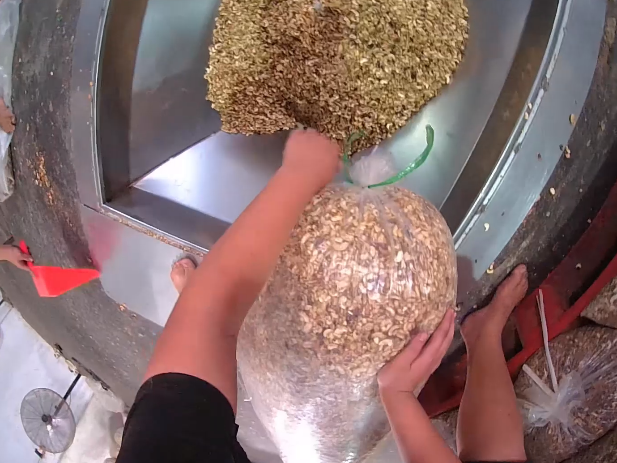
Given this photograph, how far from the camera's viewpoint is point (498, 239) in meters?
0.475

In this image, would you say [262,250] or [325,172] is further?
[325,172]

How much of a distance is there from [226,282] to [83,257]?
3.088 ft

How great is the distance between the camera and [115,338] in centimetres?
110.0

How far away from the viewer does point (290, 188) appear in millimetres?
363

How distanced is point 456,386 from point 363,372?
0.526 m

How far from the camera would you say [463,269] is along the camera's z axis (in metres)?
0.526

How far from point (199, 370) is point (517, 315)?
0.729 meters

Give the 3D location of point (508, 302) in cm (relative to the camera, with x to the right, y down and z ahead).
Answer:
(45.5, 15.6, 49.2)

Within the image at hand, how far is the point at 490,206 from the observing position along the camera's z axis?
44.4 centimetres

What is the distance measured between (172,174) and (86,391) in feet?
8.554

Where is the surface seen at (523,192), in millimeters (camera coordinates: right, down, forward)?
(414, -79, 408)

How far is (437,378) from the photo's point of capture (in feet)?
2.282

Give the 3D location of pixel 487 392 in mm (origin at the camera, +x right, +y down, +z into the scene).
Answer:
(317, 280, 346)

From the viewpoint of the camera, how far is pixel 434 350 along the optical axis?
35.4cm

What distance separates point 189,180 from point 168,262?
0.257 meters

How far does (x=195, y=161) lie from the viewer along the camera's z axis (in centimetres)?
79.4

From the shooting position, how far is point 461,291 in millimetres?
560

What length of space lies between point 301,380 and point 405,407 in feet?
0.556
